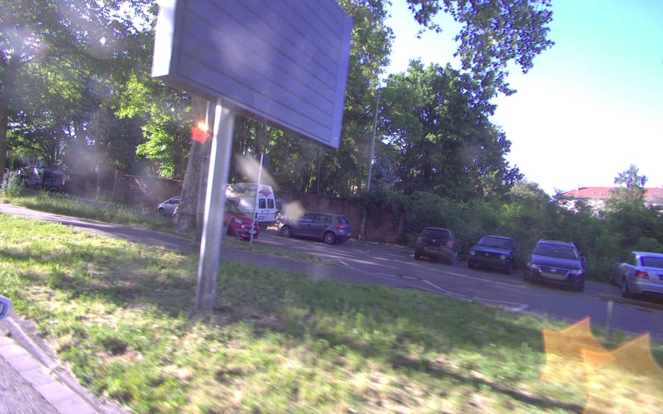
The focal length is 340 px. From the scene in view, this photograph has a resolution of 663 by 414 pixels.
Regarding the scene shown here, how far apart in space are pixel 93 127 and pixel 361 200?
37.6 metres

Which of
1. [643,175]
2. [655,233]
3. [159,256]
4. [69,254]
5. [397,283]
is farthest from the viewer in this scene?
[643,175]

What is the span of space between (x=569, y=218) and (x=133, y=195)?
33.3m

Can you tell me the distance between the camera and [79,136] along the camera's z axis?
43.9m

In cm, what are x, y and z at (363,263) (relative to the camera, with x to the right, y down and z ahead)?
(109, 158, 1201)

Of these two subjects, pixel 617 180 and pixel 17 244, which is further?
pixel 617 180

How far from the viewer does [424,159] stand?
42146 mm

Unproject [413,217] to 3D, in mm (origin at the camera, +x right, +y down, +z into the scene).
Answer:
(4955, 45, 21050)

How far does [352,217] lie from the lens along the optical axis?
2125 cm

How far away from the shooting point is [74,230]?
872 centimetres

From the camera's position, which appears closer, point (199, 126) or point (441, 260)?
point (199, 126)

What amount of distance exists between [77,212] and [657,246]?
2552 cm

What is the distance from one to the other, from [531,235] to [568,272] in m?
6.56

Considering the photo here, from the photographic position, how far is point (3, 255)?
5.56m

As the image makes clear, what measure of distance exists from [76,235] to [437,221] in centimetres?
1697

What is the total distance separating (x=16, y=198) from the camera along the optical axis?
15.4m

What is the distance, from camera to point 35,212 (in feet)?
42.7

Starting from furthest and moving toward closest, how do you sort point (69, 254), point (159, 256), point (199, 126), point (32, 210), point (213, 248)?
1. point (32, 210)
2. point (199, 126)
3. point (159, 256)
4. point (69, 254)
5. point (213, 248)

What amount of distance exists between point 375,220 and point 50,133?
46.7 metres

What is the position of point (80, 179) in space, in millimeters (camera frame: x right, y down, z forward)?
(-28429, -3937, 38315)

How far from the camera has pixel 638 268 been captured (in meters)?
10.4

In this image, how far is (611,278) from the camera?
13276 mm
